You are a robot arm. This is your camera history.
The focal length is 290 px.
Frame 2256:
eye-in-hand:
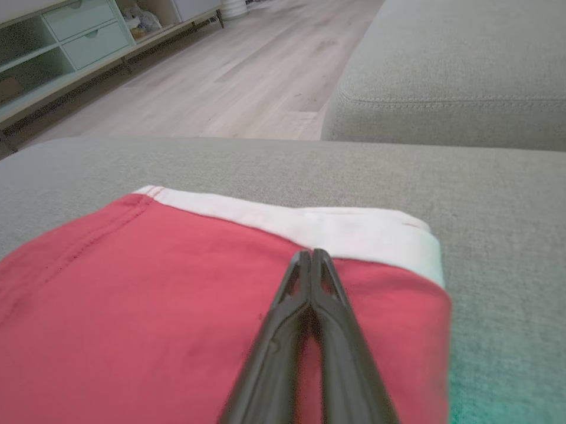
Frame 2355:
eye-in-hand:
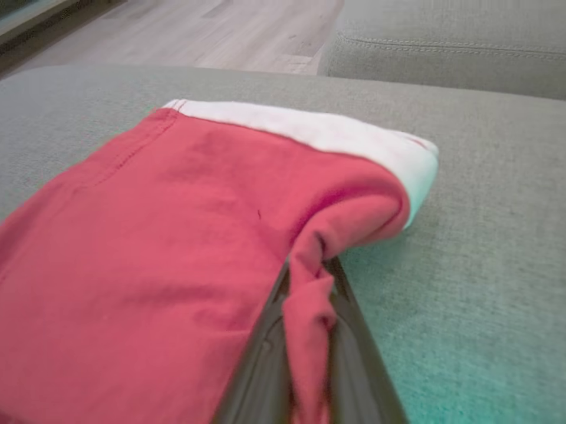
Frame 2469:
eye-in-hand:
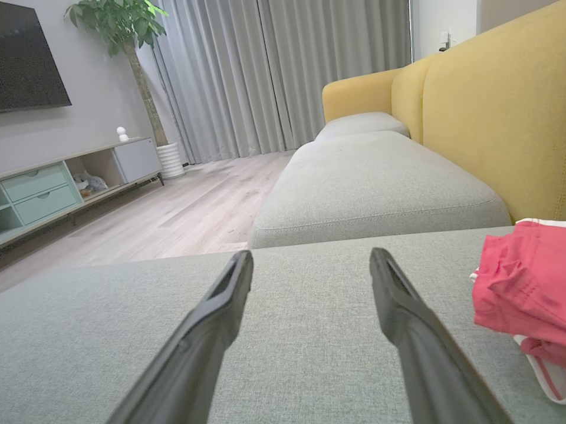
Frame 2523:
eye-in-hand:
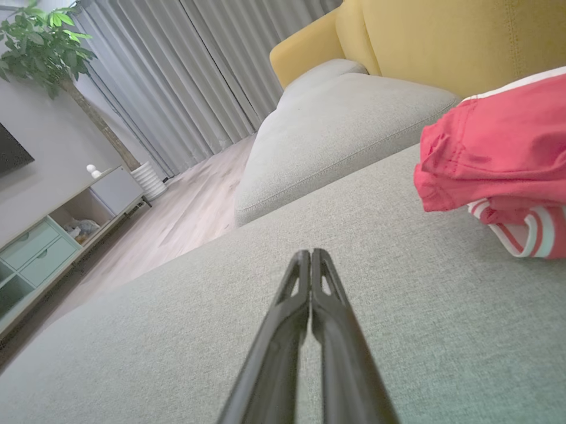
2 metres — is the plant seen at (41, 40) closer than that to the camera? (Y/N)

N.

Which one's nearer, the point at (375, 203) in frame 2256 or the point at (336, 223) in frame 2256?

The point at (336, 223) in frame 2256.

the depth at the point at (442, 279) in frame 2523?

0.175 metres.

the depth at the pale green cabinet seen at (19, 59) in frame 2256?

1.531 metres.

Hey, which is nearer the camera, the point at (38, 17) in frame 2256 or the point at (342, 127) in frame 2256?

The point at (342, 127) in frame 2256.

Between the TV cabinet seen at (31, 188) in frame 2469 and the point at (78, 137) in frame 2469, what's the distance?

0.865 metres.

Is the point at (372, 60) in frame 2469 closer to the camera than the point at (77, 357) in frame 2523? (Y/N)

N.

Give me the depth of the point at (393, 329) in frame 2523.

0.166 metres.

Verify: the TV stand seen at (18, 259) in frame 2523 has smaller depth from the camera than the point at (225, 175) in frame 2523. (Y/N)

Y.

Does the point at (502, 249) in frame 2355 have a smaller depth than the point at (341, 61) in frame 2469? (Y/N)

Y.

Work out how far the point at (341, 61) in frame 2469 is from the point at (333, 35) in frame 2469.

0.264 metres.

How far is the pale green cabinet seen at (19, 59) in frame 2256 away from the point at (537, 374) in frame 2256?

2.161 metres.

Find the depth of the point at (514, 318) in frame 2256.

0.090 metres.

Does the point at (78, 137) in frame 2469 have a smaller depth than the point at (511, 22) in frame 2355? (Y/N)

N.

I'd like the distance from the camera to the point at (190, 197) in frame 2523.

2.542 metres.

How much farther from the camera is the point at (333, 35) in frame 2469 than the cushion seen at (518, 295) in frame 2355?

3.135 metres.

